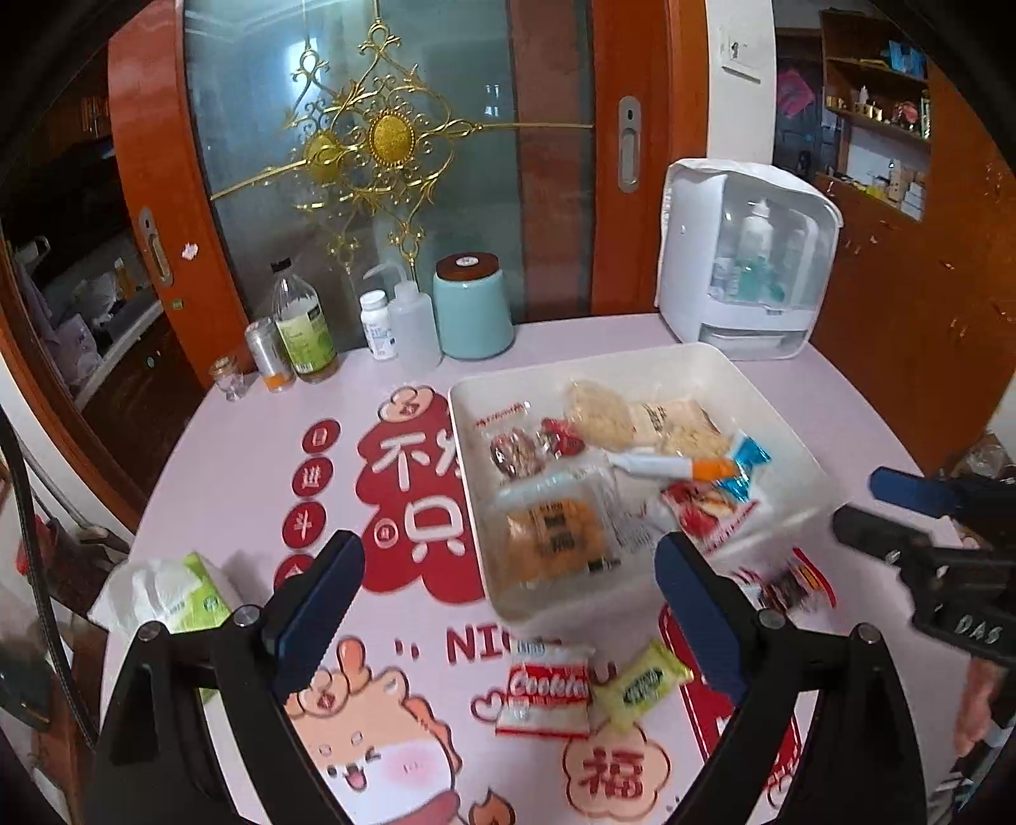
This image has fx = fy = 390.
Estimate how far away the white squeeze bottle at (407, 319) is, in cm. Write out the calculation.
True size ≈ 5.8 cm
Edge pixels: (391, 323), (433, 315)
Size in pixels = √((433 - 391)² + (323 - 315)²) = 43 px
Depth = focal length · true size / size in pixels = 390 · 5.8 / 43 = 52.6 cm
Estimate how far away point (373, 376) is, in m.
0.55
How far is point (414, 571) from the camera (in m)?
0.33
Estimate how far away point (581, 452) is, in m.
0.39
